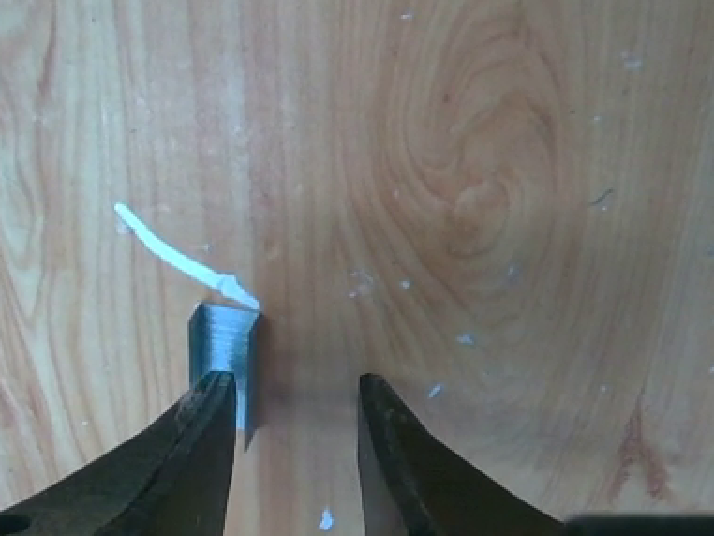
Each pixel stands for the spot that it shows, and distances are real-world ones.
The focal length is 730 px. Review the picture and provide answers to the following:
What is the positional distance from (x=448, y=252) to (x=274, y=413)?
0.054 m

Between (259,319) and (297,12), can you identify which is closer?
(297,12)

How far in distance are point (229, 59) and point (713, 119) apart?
7.8 cm

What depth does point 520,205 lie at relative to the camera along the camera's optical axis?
12.8cm

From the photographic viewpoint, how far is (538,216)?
0.128 meters

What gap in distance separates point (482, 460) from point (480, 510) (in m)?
0.077

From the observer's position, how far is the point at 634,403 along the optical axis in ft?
0.467

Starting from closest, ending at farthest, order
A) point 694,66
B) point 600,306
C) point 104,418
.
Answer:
point 694,66 < point 600,306 < point 104,418

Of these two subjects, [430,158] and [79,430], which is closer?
[430,158]

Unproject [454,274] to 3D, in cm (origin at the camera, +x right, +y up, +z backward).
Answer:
(1.8, -0.1, -13.6)

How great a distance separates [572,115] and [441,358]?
0.052 m

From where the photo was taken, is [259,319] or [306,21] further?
[259,319]

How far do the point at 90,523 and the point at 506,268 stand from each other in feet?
0.281

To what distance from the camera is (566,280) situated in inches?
5.22

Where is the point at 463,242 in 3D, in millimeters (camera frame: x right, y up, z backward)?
(19, 4, -133)

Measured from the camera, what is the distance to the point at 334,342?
146 millimetres

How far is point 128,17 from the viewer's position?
123 millimetres

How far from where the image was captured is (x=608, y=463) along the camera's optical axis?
15.0 cm

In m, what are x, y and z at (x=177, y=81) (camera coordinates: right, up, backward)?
(-0.031, 0.032, -0.127)

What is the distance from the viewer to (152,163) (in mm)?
135

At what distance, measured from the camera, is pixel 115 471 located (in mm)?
91

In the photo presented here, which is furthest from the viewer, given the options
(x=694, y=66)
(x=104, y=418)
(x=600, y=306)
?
(x=104, y=418)

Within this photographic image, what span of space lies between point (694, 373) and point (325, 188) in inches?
3.02
